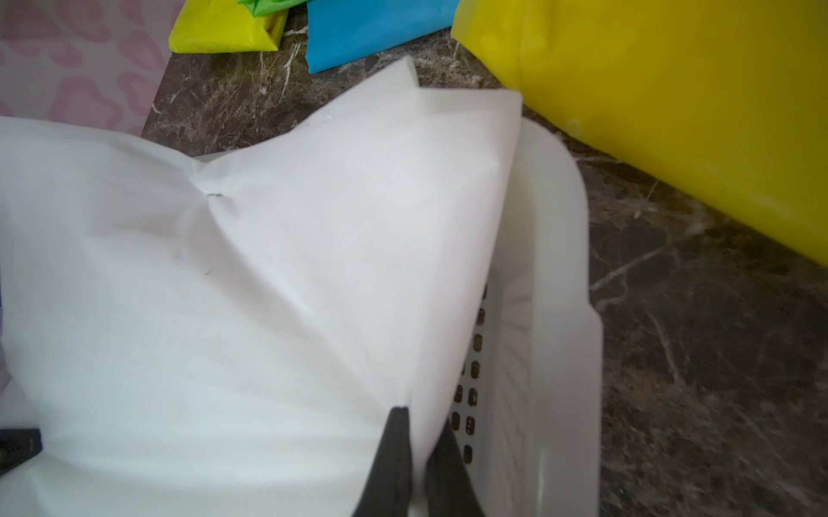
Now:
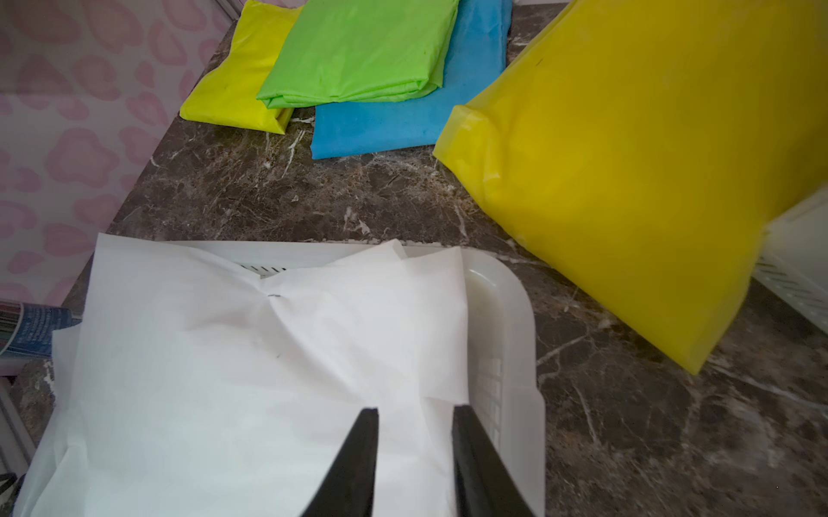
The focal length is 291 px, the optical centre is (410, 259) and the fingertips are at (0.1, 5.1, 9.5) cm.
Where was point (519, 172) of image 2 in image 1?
[572, 31]
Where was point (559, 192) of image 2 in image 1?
[629, 49]
